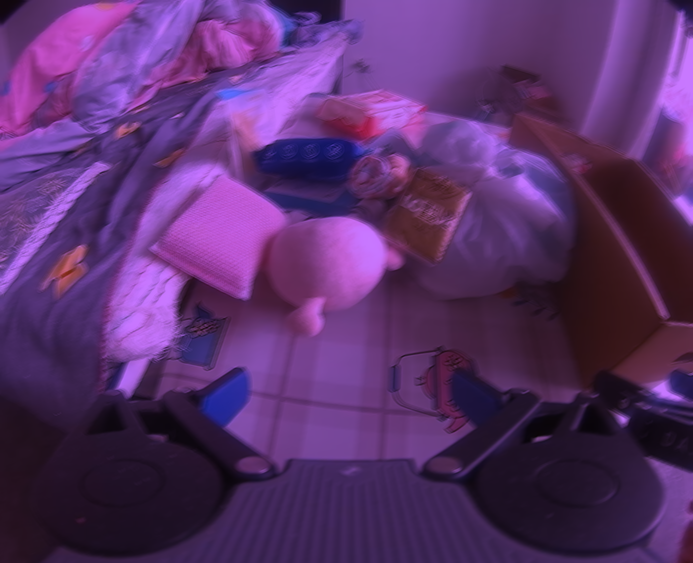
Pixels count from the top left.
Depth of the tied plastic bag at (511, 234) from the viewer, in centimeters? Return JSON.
{"answer_cm": 26.0}
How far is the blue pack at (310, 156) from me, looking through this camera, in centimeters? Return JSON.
{"answer_cm": 31.6}
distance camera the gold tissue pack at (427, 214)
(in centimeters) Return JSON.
{"answer_cm": 26.4}
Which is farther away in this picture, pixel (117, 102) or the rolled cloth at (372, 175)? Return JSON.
{"answer": "pixel (117, 102)"}
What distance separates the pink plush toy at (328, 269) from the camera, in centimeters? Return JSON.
{"answer_cm": 23.6}
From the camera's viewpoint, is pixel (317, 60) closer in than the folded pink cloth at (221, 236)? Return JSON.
{"answer": false}
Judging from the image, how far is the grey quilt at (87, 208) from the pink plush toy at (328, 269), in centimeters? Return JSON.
{"answer_cm": 34.9}
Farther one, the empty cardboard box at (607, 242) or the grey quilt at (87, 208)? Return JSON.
{"answer": "grey quilt"}
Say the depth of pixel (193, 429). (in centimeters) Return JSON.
{"answer_cm": 7.1}
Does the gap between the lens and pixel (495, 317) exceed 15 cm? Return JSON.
{"answer": true}
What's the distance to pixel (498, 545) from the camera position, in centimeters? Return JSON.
{"answer_cm": 3.7}
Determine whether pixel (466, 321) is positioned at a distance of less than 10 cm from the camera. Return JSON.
{"answer": false}
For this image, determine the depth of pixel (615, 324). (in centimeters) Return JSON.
{"answer_cm": 21.3}
